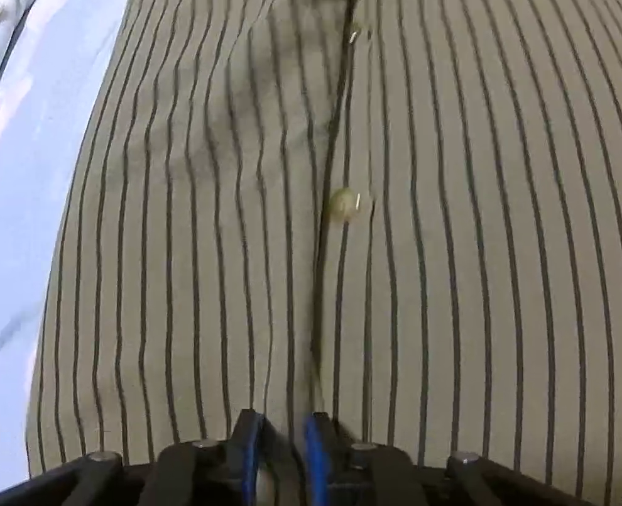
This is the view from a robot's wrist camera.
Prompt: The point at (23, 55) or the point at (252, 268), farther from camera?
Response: The point at (23, 55)

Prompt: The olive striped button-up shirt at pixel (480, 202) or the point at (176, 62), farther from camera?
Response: The point at (176, 62)

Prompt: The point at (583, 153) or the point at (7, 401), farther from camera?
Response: The point at (7, 401)

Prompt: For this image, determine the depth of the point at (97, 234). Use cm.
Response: ~19.4 centimeters

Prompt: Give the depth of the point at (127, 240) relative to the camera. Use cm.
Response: ~19.0 centimeters

